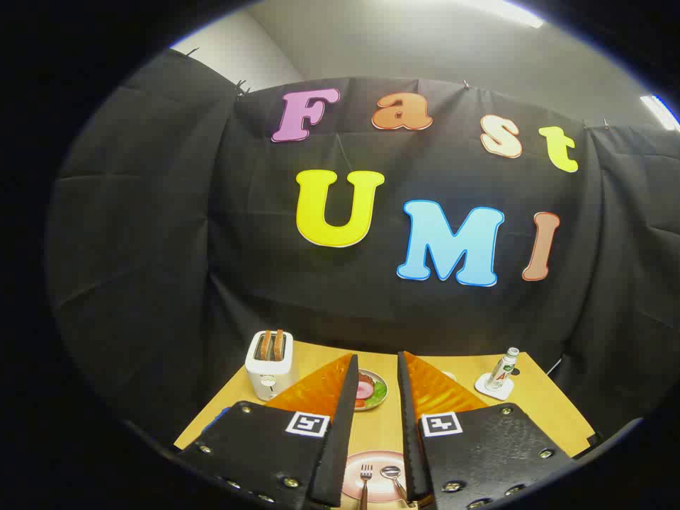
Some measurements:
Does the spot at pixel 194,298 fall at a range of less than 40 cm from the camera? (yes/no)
No.
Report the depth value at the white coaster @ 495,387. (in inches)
19.8 in or so.
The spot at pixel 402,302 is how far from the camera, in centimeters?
Somewhere near 73.7 cm.
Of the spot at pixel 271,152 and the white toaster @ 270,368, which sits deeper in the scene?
The spot at pixel 271,152 is the more distant one.
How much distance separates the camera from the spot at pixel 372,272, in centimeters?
It's about 73.7 cm away.
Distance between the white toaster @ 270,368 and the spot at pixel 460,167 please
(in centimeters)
That's roughly 85.4 cm.
